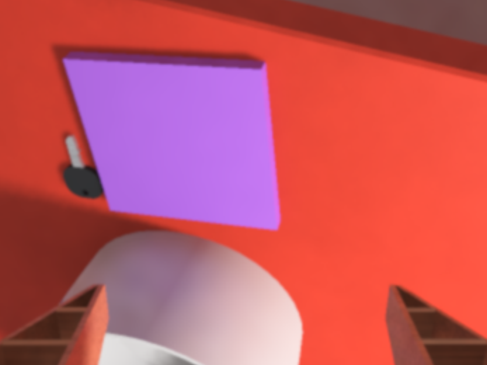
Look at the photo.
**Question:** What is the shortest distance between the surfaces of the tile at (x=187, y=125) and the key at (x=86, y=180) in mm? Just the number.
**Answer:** 4

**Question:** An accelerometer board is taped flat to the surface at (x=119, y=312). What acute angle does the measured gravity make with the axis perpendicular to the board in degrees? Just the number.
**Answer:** 88

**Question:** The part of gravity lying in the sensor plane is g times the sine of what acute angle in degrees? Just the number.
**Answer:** 44

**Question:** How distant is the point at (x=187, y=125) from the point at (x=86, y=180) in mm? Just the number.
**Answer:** 80

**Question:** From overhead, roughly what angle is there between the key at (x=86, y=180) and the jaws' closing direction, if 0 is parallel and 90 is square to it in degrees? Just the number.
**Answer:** 86

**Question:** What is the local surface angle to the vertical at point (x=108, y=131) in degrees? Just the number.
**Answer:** 90

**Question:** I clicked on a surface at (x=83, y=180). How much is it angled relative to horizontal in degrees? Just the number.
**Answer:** 0

